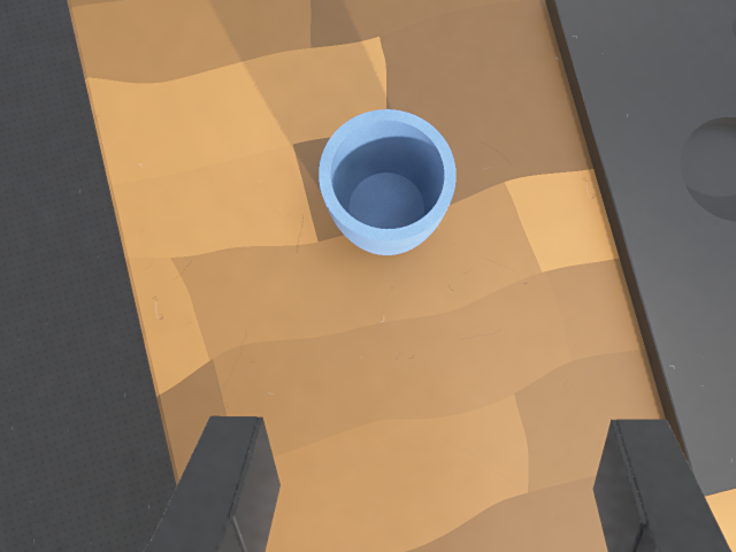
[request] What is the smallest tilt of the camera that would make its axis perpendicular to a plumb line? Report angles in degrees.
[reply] 80
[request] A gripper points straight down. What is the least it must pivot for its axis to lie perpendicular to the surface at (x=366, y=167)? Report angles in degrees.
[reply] 81
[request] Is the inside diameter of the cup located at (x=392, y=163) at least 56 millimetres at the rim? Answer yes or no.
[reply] no
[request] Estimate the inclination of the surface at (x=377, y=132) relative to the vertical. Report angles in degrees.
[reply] 2
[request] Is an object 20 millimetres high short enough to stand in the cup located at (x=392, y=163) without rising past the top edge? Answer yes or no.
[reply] yes
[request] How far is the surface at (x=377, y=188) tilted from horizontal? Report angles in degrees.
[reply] 0
